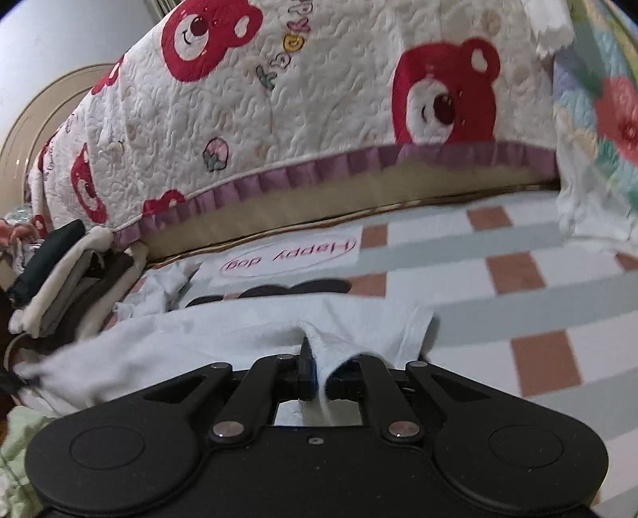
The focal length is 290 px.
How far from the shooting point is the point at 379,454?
0.049 m

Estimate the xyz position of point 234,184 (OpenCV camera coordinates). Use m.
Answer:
(-0.163, -0.182, 0.574)

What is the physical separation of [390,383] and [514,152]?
20.14 inches

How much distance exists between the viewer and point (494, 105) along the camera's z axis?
1.166 feet

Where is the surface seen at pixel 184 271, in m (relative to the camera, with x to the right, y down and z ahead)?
(-0.282, -0.003, 0.606)

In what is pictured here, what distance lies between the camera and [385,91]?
39.8 cm

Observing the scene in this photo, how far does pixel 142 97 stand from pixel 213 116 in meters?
0.203

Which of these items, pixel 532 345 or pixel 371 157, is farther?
pixel 371 157

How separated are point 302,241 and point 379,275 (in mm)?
195

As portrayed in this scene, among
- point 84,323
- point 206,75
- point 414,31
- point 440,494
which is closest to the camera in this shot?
point 440,494

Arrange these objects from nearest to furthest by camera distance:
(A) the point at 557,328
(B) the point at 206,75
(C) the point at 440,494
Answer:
(C) the point at 440,494 → (A) the point at 557,328 → (B) the point at 206,75

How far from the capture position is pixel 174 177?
59.2 centimetres

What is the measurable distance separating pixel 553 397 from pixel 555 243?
0.234 meters

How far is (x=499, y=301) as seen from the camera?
0.294 metres

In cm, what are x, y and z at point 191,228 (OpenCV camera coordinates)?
(-30.5, -11.1, 68.7)

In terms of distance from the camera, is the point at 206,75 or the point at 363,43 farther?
the point at 206,75

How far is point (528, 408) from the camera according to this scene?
54 millimetres

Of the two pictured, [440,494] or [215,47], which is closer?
[440,494]

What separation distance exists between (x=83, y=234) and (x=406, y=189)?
0.766 m

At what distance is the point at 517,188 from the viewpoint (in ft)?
1.427

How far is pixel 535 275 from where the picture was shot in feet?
0.969

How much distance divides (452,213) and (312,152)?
0.266 metres

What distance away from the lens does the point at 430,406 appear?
0.222 feet
